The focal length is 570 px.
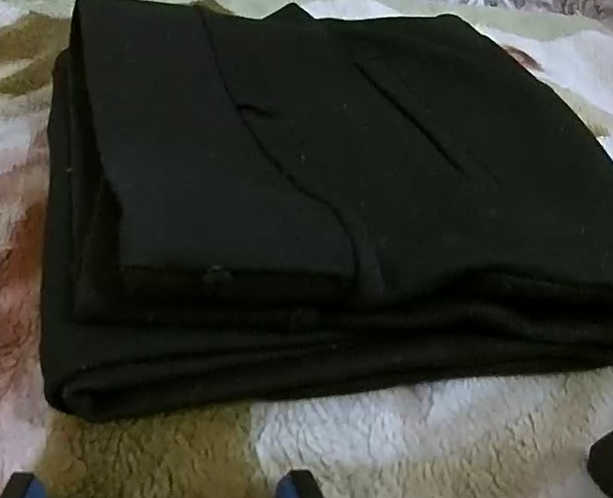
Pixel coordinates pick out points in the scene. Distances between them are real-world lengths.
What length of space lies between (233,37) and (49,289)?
0.440 ft

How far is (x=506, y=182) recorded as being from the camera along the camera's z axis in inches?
6.93

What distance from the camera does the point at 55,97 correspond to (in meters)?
0.204

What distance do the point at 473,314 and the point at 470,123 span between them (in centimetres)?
9.4

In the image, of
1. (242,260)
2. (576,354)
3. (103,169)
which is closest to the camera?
(242,260)

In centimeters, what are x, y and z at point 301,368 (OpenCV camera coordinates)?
(-0.1, 2.7, 12.5)

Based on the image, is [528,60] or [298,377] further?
[528,60]

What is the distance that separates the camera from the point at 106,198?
0.405 ft

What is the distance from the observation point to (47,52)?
264 millimetres

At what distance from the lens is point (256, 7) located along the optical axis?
327 millimetres

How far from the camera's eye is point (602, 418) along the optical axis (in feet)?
0.482

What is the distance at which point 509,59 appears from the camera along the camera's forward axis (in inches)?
9.92

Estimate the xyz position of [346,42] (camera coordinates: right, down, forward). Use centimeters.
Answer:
(2.1, -9.0, 23.6)

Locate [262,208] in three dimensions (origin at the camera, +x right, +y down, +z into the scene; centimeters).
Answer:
(-1.0, -0.9, 12.7)

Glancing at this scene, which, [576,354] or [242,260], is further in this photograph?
[576,354]

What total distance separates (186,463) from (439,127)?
142 millimetres

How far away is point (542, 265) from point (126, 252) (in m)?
0.101

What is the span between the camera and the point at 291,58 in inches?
8.39

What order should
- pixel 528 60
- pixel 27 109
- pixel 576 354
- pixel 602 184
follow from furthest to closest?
pixel 528 60 → pixel 27 109 → pixel 602 184 → pixel 576 354

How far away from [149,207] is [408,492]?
8.6 cm

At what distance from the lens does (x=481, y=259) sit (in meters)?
0.129

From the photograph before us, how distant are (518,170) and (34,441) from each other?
0.557 feet

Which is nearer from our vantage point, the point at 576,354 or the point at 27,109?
the point at 576,354
